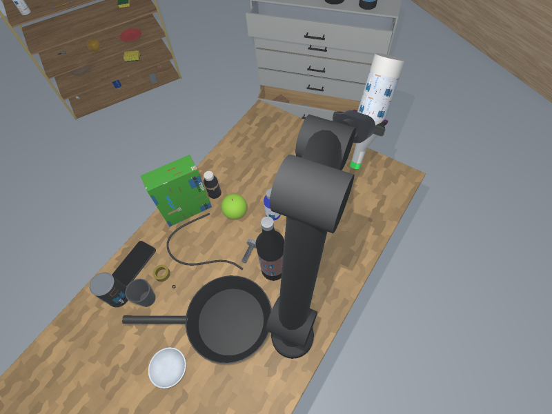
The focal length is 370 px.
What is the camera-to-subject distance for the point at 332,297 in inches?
42.16

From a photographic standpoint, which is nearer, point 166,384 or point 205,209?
point 166,384

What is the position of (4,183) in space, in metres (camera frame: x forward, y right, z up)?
(2.299, -1.698, 0.145)

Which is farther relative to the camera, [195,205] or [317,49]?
[317,49]

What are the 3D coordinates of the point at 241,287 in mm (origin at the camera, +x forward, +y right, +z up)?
(1085, -103, -237)

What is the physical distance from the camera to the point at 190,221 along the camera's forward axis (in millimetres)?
1213

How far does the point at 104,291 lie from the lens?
3.226 ft

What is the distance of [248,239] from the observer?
1179 millimetres

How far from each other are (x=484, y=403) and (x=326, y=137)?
5.112ft

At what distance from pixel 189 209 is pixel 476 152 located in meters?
1.88

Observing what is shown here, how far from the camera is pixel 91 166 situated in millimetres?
2338

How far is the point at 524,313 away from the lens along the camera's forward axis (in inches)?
69.28

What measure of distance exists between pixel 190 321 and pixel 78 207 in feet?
5.01

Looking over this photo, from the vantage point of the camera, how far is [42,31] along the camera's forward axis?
2.22 metres

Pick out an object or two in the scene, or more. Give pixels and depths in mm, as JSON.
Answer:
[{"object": "box", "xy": [176, 190], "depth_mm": 1090}, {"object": "can", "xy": [108, 289], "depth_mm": 987}, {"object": "bottle", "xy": [377, 96], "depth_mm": 918}, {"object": "phone", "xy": [134, 263], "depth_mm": 1145}]

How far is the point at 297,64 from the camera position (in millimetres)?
2211

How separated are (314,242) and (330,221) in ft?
0.29

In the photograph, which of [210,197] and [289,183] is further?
[210,197]
